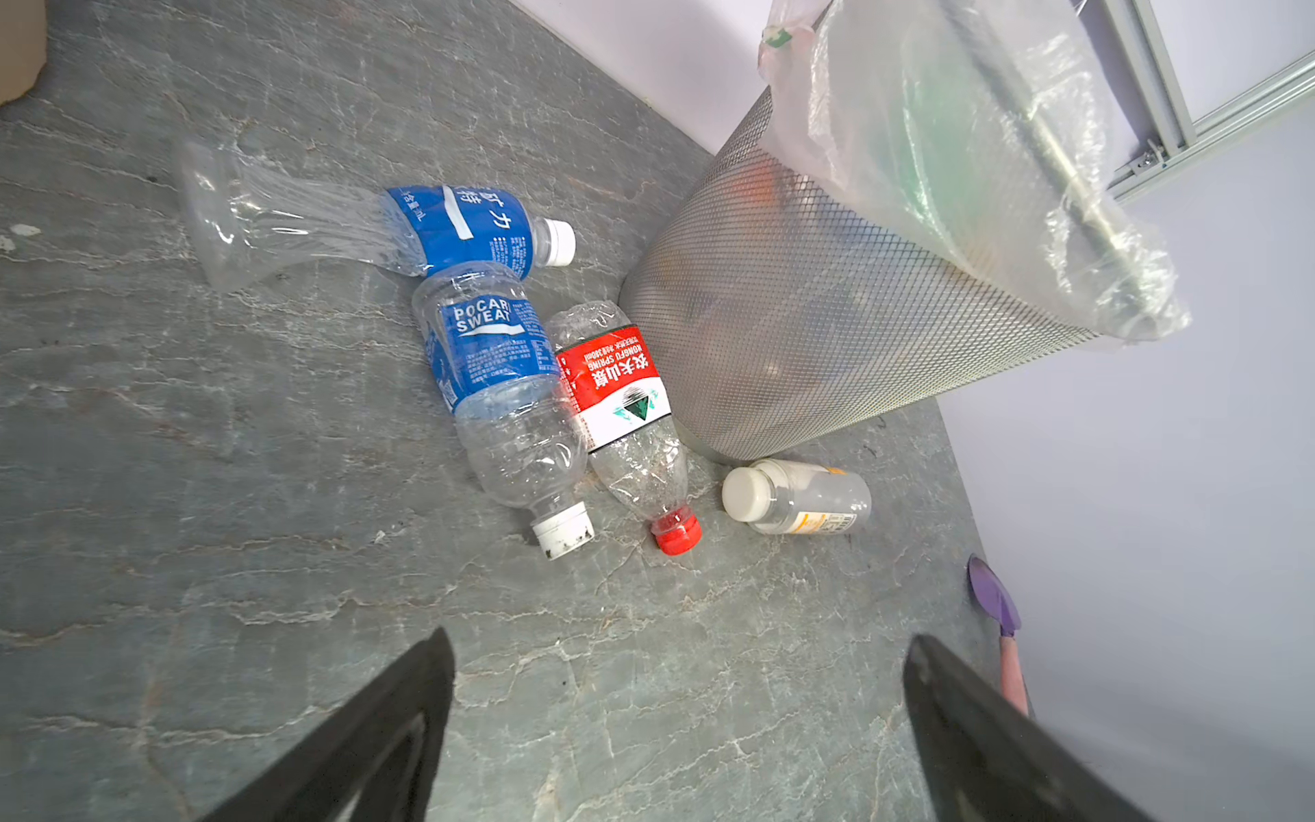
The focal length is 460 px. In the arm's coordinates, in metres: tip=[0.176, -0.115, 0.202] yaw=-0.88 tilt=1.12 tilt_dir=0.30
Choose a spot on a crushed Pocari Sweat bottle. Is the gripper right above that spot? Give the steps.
Crushed Pocari Sweat bottle: pixel (486, 340)
Where the gripper would land: (418, 682)
Offset right in the picture ≈ -0.015 m (measured in the arm's xy plane; from this camera angle, the point appears right of the landing spot)
Offset up in the picture ≈ 0.151 m
Picture right, in the arm's axes = (cos(yaw), sin(yaw)) = (cos(-0.88), sin(-0.88)) = (0.637, -0.771)
Picture up, in the arm's axes = (-sin(yaw), cos(yaw)) = (0.771, 0.637)
Move = offset right * picture right + offset up * picture up = -0.015 * (0.637, -0.771) + 0.151 * (0.771, 0.637) = (0.107, 0.108) m
Goal = tip + move = (0.176, -0.115) + (0.107, 0.108) = (0.283, -0.007) m
Length of the move = sqrt(0.107^2 + 0.108^2) = 0.152 m
Lined up (within 0.02 m)? 0.152 >= 0.02, so no
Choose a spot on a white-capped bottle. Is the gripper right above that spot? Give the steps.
White-capped bottle: pixel (792, 498)
Where the gripper would land: (418, 682)
Offset right in the picture ≈ 0.234 m
Offset up in the picture ≈ 0.118 m
Picture right, in the arm's axes = (cos(yaw), sin(yaw)) = (cos(-0.88), sin(-0.88)) = (0.637, -0.771)
Picture up, in the arm's axes = (-sin(yaw), cos(yaw)) = (0.771, 0.637)
Move = offset right * picture right + offset up * picture up = 0.234 * (0.637, -0.771) + 0.118 * (0.771, 0.637) = (0.240, -0.105) m
Goal = tip + move = (0.176, -0.115) + (0.240, -0.105) = (0.416, -0.220) m
Length of the move = sqrt(0.240^2 + (-0.105)^2) = 0.262 m
Lined up (within 0.02 m)? 0.262 >= 0.02, so no
